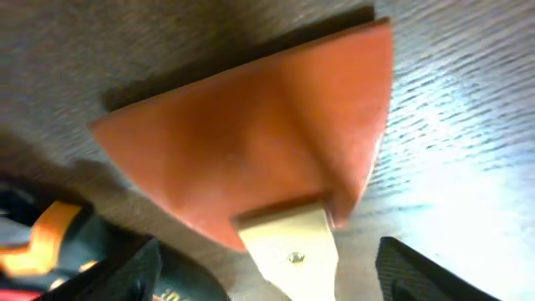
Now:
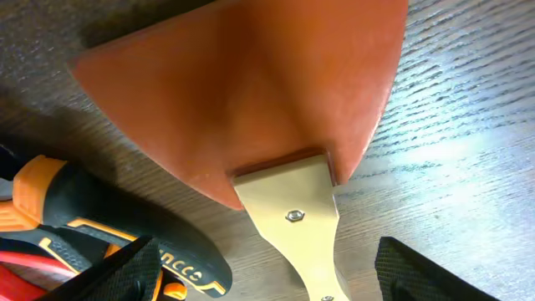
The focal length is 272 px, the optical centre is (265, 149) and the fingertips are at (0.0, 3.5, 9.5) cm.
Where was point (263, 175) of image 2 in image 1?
[265, 221]
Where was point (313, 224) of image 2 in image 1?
[314, 264]
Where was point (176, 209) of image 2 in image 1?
[182, 248]
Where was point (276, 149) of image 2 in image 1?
[277, 197]
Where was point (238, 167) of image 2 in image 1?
[241, 212]
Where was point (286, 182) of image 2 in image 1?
[286, 226]
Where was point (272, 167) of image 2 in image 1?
[273, 213]
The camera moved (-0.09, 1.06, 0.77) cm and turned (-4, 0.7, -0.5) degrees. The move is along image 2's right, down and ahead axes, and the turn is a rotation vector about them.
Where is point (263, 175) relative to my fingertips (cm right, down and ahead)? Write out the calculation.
In image 1: (265, 221)
Lens distortion: small
Without the rotation = (265, 221) rotated by (4, -0.7, 0.5) degrees = (261, 201)
Parallax in y = 201 − 175 = 26 px
Pixels from centre = 201 − 149 = 52 px
Depth = (focal length × move down − pixels from centre × move ahead) ÷ parallax = (272 × 1.06 − 52 × 0.77) ÷ 26 = (288.32 − 40.04) ÷ 26 = 248.28 ÷ 26 = 9.5 cm
Right of the camera = (x − centre x) × depth ÷ focal length = (263 − 265) × 9.5 ÷ 272 = -0.1 cm
Down from the camera = (y − centre y) × depth ÷ focal length = (175 − 149) × 9.5 ÷ 272 = 0.9 cm
From the fingertips = (right, down, depth) − fingertips = (-0.1, 0.9, 9.5) − (0.0, 3.5, 9.5) = (-0.1, -2.6, 0.0) cm
Between the fingers? no
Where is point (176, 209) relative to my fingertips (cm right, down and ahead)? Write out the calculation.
In image 1: (182, 248)
Lens distortion: small
Without the rotation = (182, 248) rotated by (4, -0.7, 0.5) degrees = (179, 227)
Parallax in y = 227 − 209 = 18 px
Pixels from centre = 227 − 149 = 78 px
Depth = (focal length × move down − pixels from centre × move ahead) ÷ parallax = (272 × 1.06 − 78 × 0.77) ÷ 18 = (288.32 − 60.06) ÷ 18 = 228.26 ÷ 18 = 12.7 cm
Right of the camera = (x − centre x) × depth ÷ focal length = (176 − 265) × 12.7 ÷ 272 = -4.2 cm
Down from the camera = (y − centre y) × depth ÷ focal length = (209 − 149) × 12.7 ÷ 272 = 2.8 cm
From the fingertips = (right, down, depth) − fingertips = (-4.2, 2.8, 12.7) − (0.0, 3.5, 9.5) = (-4.2, -0.7, 3.2) cm
Between the fingers? no
